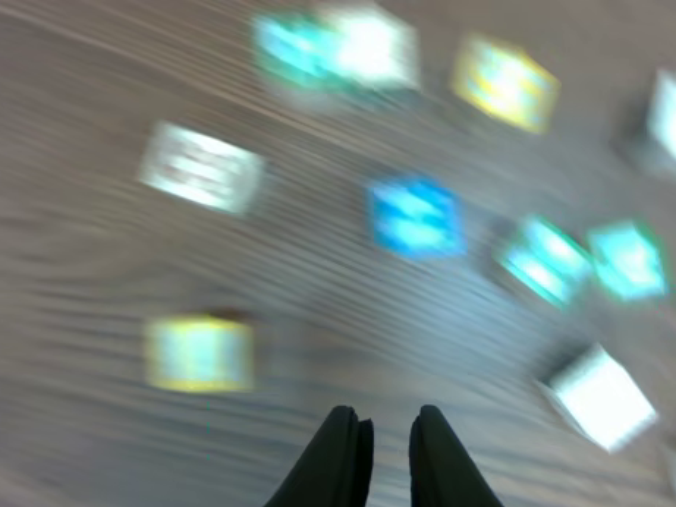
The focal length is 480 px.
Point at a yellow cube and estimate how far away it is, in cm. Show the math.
Location: (200, 345)
Edges: (200, 315), (200, 391)
Size in pixels = 391 - 315 = 76 px
Physical size ≈ 3.3 cm
Depth = focal length · physical size / size in pixels = 480 · 3.3 / 76 = 20.8 cm
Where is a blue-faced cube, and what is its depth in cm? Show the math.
Location: (411, 205)
Edges: (371, 221), (456, 214)
Size in pixels = √((456 - 371)² + (221 - 214)²) = 85 px
Physical size ≈ 3.8 cm
Depth = focal length · physical size / size in pixels = 480 · 3.8 / 85 = 21.5 cm
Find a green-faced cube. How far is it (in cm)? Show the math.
Location: (544, 258)
Edges: (529, 286), (566, 235)
Size in pixels = √((566 - 529)² + (286 - 235)²) = 63 px
Physical size ≈ 2.9 cm
Depth = focal length · physical size / size in pixels = 480 · 2.9 / 63 = 22.1 cm
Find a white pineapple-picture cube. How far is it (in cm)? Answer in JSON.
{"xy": [594, 393], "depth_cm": 21.1}
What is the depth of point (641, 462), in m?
0.24
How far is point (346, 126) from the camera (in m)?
0.25
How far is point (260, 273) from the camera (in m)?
0.24
